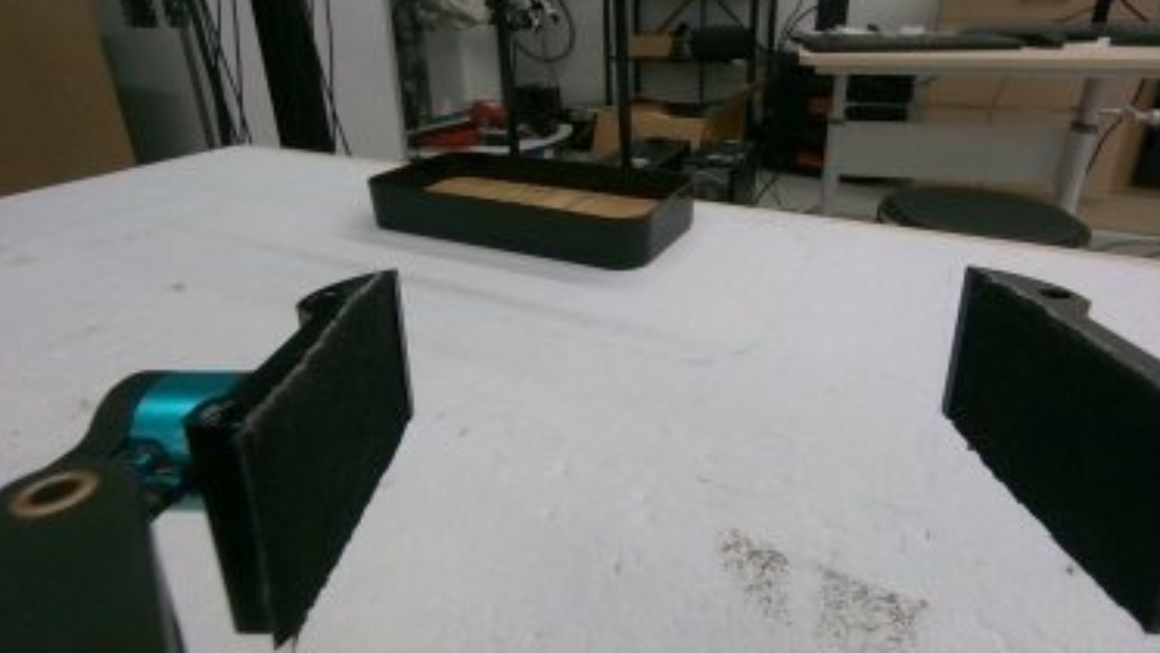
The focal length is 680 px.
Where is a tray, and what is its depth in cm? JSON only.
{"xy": [524, 234], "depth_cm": 38.7}
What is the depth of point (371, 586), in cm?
17.7
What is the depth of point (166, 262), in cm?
39.1
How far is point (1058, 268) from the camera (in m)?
0.356
